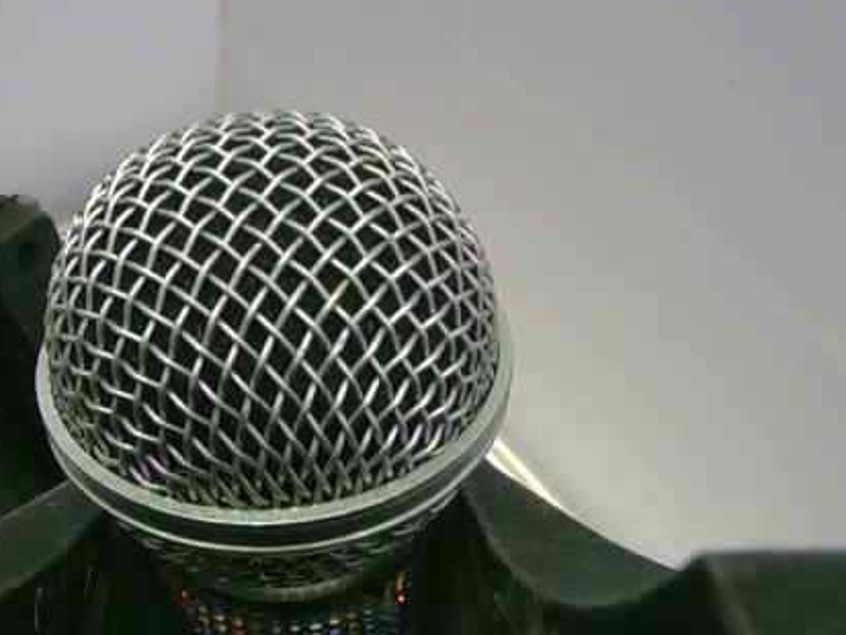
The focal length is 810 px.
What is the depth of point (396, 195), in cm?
8.3
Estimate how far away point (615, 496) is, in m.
0.519
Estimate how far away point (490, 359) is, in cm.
8.6
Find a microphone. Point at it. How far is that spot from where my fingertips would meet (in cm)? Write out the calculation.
Where the fingertips would meet: pixel (302, 420), depth ≈ 14.9 cm
Microphone: pixel (273, 382), depth ≈ 7.4 cm
Ahead = object depth − fingertip depth = 7.4 − 14.9 = -7.5 cm
Right of the fingertips ≈ 0.0 cm
Down from the fingertips ≈ -1.3 cm
Distance = √(ahead² + right² + down²) = √((-7.5)² + 0.0² + (-1.3)²) = 7.6 cm
